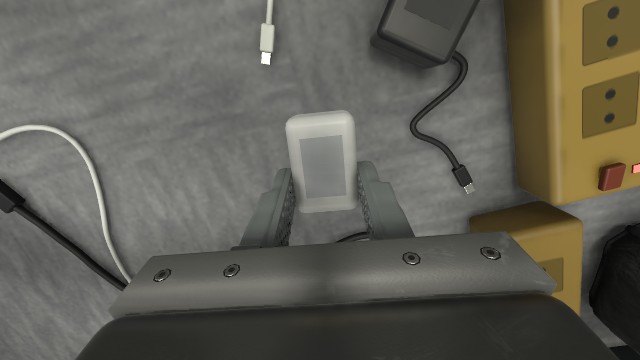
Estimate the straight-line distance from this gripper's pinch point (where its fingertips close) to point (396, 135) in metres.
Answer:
0.12

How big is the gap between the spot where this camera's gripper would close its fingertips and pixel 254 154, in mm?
120

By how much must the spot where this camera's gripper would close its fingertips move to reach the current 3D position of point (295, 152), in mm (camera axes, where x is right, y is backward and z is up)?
(-18, 21, 14)

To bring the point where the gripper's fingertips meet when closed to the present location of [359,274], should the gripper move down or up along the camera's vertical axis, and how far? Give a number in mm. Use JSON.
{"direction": "down", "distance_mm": 26}

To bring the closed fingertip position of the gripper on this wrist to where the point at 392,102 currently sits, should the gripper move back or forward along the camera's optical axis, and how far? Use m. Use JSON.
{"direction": "forward", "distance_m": 0.073}

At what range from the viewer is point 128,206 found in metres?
0.28

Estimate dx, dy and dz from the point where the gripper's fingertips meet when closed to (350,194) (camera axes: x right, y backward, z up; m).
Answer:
(0.015, 0.013, -0.010)

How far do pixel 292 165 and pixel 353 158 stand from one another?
0.04 metres

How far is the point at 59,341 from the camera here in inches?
13.89

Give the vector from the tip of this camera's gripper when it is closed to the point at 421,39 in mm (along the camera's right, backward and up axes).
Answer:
(69, -16, 100)

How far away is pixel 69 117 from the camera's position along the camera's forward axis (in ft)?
0.82

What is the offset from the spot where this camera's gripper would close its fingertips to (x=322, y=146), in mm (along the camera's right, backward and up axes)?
(-2, 23, 18)

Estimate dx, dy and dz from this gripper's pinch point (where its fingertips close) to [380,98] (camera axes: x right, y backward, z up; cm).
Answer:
(5.3, -7.2, 7.6)

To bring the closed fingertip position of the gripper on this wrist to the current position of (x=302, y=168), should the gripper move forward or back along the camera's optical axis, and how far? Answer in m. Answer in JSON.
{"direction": "back", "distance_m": 0.018}

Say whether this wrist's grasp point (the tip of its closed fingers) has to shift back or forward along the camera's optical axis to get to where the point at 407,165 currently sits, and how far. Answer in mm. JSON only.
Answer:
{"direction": "forward", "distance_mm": 92}

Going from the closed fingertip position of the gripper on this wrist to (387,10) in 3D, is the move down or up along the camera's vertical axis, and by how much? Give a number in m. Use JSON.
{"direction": "up", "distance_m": 0.118}

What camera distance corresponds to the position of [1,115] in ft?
0.83

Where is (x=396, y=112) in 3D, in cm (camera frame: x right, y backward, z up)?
(7.3, -24.0, 6.5)

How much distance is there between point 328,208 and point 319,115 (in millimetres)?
56

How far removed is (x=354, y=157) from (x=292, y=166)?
3.7 centimetres
